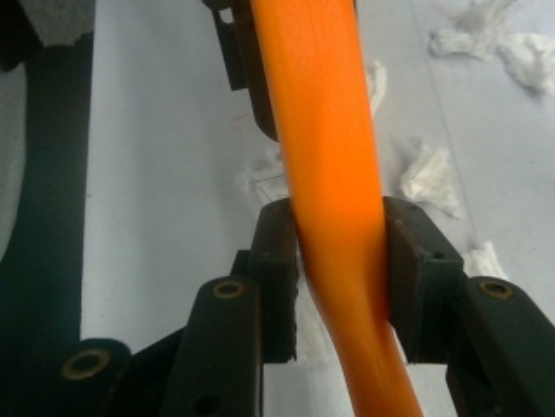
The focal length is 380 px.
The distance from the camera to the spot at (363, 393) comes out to 91 mm.
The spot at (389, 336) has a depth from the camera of 90 mm.
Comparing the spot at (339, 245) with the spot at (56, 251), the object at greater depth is the spot at (56, 251).
